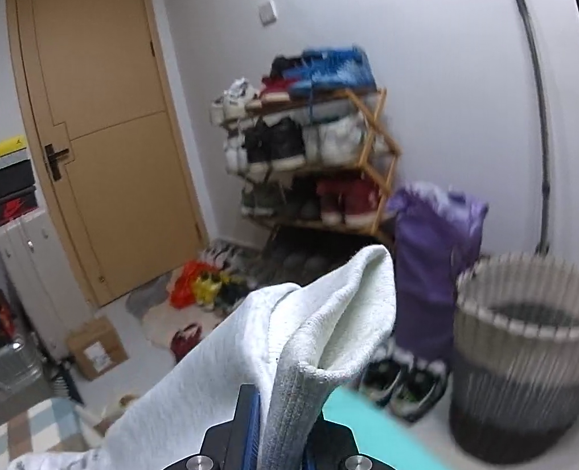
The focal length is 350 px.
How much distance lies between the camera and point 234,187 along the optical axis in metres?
1.931

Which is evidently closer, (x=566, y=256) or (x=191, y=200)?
(x=566, y=256)

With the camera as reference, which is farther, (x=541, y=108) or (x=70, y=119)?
(x=70, y=119)

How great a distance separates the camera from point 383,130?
1.011m

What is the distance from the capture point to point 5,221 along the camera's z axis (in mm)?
1151

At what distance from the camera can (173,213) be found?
2110 millimetres

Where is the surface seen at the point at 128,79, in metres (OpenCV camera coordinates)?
(-0.905, -0.940, 1.752)

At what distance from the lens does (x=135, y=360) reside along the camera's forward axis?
130.0cm

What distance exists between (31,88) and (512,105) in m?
2.057

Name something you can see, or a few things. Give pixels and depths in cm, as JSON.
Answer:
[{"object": "shoe rack", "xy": [315, 148], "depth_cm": 104.6}, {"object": "woven laundry basket", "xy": [537, 353], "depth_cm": 48.2}, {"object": "purple bag", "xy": [433, 256], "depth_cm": 86.4}]

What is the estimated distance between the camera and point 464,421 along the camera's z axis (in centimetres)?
67.3

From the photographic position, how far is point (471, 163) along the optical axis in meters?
0.920

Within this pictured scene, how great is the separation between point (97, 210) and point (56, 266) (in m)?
0.576

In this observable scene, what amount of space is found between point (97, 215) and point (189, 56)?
1.049 meters

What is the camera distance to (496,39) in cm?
72.1

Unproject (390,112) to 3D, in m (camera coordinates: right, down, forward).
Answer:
(0.325, -0.410, 1.072)

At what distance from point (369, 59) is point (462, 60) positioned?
320 millimetres

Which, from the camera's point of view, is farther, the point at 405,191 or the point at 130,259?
the point at 130,259
